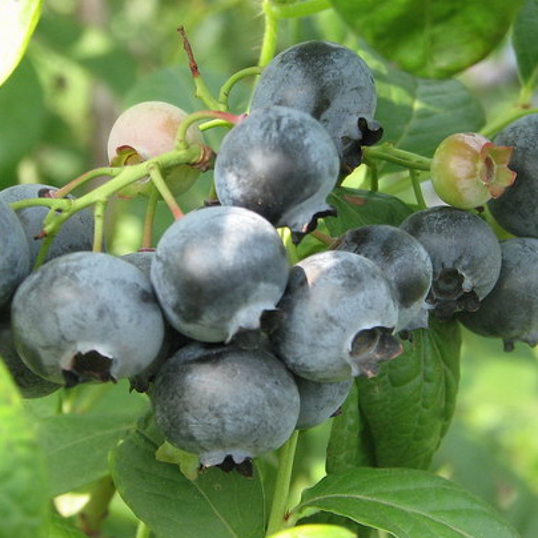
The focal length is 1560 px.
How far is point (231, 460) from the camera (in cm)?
15.3
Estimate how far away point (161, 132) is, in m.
0.167
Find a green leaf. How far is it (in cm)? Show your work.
Position in the image: (187, 498)
Edges: (111, 466), (264, 529)
Apparent size = √((264 − 111)² + (529 − 466)²) = 165 px
Real size ≈ 1.8 cm
Distance from the camera = focal length × real size ÷ apparent size = 1560 × 1.8 ÷ 165 = 17.0 cm
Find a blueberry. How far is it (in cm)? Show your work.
Position in the image: (87, 320)
Edges: (12, 316), (163, 322)
Apparent size = √((163 − 12)² + (322 − 316)²) = 151 px
Real size ≈ 1.4 cm
Distance from the camera = focal length × real size ÷ apparent size = 1560 × 1.4 ÷ 151 = 14.5 cm
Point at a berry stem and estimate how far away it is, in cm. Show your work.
Position in the image: (282, 485)
Edges: (272, 534), (294, 430)
Apparent size = √((294 − 272)² + (534 − 430)²) = 106 px
Real size ≈ 1.2 cm
Distance from the camera = focal length × real size ÷ apparent size = 1560 × 1.2 ÷ 106 = 17.7 cm
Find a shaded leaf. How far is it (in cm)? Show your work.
Position in the image: (413, 397)
Edges: (385, 466), (444, 322)
Apparent size = √((444 − 385)² + (466 − 322)²) = 156 px
Real size ≈ 1.8 cm
Distance from the camera = focal length × real size ÷ apparent size = 1560 × 1.8 ÷ 156 = 18.0 cm
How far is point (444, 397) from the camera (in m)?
0.189
